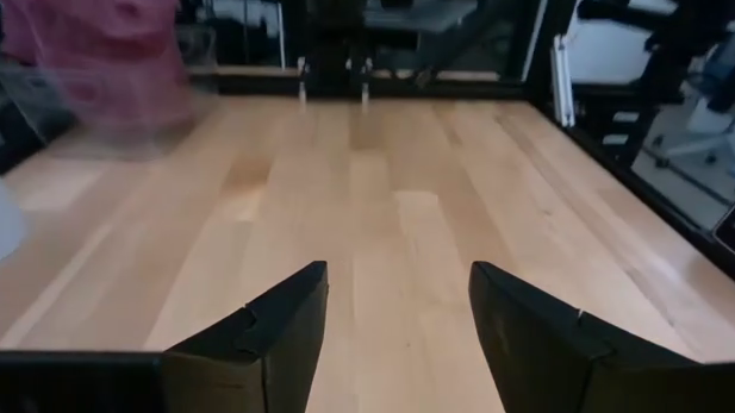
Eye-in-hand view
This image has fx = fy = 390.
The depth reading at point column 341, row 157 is 49.3 cm.
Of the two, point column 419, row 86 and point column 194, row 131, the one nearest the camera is point column 194, row 131.
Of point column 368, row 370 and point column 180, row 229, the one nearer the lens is point column 368, row 370.
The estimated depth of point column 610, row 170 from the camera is 49.7 cm.
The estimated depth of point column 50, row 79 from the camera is 41.3 cm.
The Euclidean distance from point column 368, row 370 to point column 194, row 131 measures 43.9 cm.
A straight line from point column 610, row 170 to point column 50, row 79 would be 66.8 cm long.
